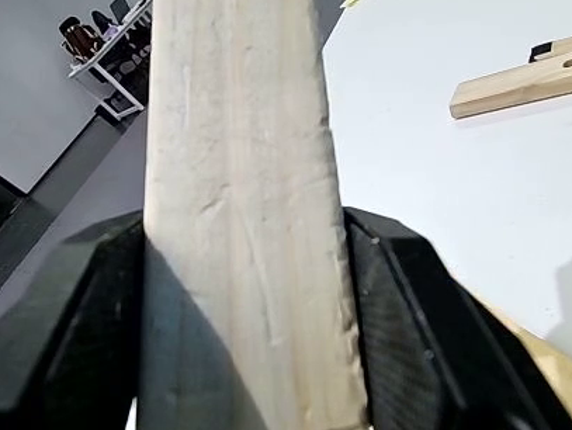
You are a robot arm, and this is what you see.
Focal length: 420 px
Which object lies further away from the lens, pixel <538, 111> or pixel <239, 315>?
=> Pixel <538, 111>.
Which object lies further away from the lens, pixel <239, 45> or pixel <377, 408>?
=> Pixel <239, 45>.
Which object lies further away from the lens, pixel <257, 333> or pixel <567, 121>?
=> Pixel <567, 121>.
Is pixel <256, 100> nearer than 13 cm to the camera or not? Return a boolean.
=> True
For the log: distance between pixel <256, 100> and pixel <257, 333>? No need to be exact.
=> 5 cm.
